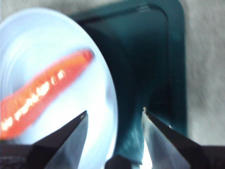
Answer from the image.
How far is the pale plate located at 94,84 laterally from where the fingertips are, in millimetres? Answer in a sentence.
=> My estimate is 21 mm left.
How much left-right adjustment before the fingers are lined up with the carrot located at 42,102, in millimetres? Tell me briefly.
=> Just about 76 mm left.
Which one, up or down in the camera frame, makes the tool point straight at the pale plate located at 94,84? Tell me briefly.
=> Up.
How far must the jaws travel forward to reach the level of the pale plate located at 94,84, in millimetres? Tell me briefly.
=> About 43 mm along the axis.
Distance the end effector must still advance to draw level with the carrot located at 42,102, in millimetres? Answer in a sentence.
=> It's 42 mm.
